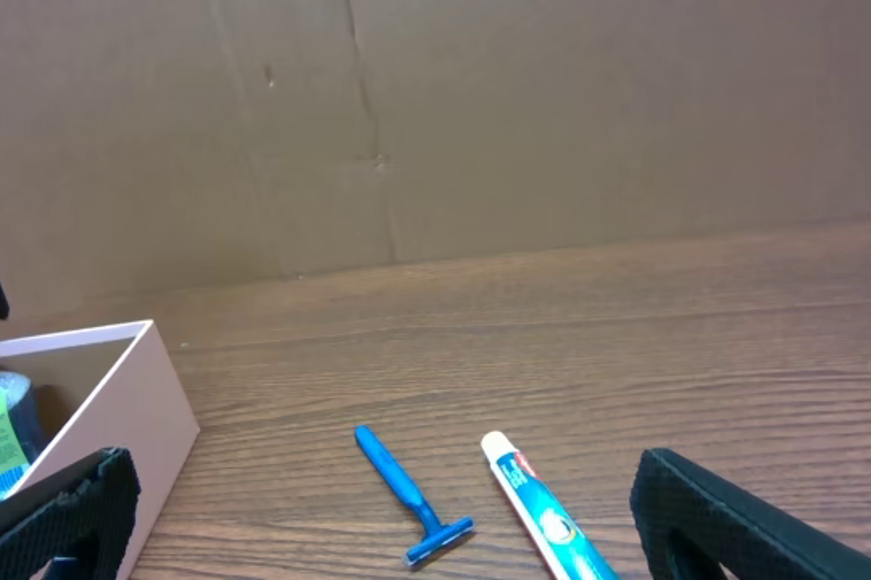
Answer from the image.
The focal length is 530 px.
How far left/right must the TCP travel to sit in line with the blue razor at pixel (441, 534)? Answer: Right by 3.4 cm.
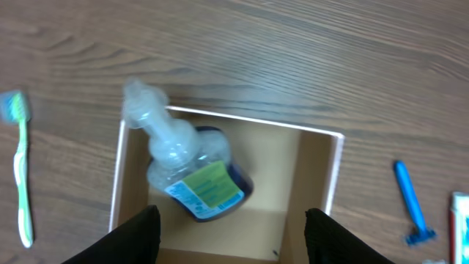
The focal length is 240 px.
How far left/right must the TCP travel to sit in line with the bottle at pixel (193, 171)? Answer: Left by 3.5 cm.
